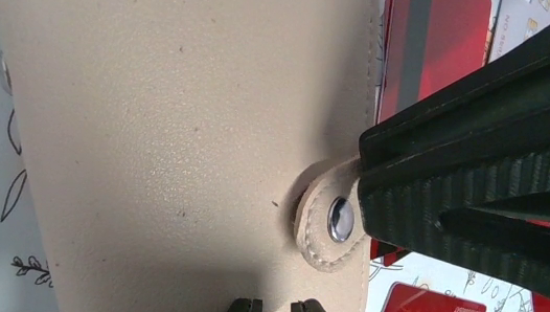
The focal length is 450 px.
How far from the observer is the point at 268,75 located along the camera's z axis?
0.082 meters

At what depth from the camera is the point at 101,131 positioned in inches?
2.55

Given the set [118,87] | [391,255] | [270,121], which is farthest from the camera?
[391,255]

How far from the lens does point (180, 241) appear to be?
7.7 cm

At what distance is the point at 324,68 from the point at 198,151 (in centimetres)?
3.3

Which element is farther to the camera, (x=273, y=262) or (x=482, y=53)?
(x=482, y=53)

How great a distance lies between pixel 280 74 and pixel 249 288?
0.043 m

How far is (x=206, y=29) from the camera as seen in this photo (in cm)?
7.1

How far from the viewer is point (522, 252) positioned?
3.40 inches

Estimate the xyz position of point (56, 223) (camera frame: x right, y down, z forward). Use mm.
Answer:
(-32, 10, 66)

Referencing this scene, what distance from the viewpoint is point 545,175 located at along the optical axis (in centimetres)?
7.2

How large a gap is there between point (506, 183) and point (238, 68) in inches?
1.92

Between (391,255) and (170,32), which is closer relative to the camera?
(170,32)

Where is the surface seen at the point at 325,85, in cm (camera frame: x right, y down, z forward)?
(1.0, -1.4, 9.2)

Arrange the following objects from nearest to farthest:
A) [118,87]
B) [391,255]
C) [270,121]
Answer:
1. [118,87]
2. [270,121]
3. [391,255]

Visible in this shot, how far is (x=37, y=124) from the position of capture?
62 mm

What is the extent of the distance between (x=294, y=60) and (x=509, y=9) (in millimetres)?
121

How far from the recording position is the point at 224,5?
0.073 metres

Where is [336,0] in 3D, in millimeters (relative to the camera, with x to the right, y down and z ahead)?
(12, -31, 89)

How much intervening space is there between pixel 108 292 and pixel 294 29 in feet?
0.183

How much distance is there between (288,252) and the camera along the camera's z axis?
0.096 m

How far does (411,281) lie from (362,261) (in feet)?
0.179
